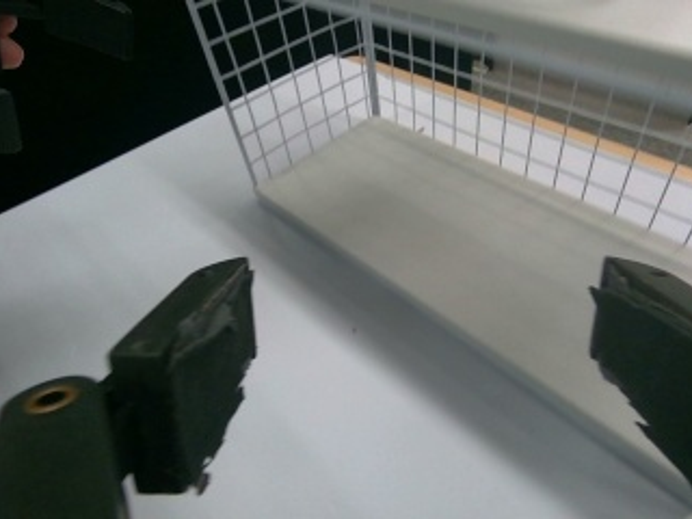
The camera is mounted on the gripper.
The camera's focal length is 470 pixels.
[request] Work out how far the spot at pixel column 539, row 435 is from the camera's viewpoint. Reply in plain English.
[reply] Seen from the camera, the spot at pixel column 539, row 435 lies at a depth of 252 mm.
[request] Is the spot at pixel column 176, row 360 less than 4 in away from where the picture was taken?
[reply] yes
